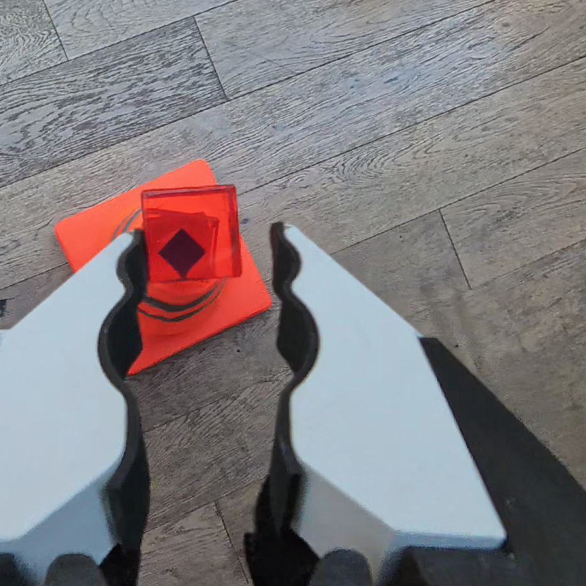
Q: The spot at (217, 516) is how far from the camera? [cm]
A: About 95.8 cm
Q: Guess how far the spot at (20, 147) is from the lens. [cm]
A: About 85.7 cm
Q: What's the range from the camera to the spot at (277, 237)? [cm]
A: About 12.8 cm
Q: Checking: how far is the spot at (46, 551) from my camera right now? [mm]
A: About 61 mm
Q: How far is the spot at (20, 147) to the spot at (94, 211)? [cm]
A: About 18.0 cm
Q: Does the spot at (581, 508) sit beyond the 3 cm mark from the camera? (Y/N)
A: Y
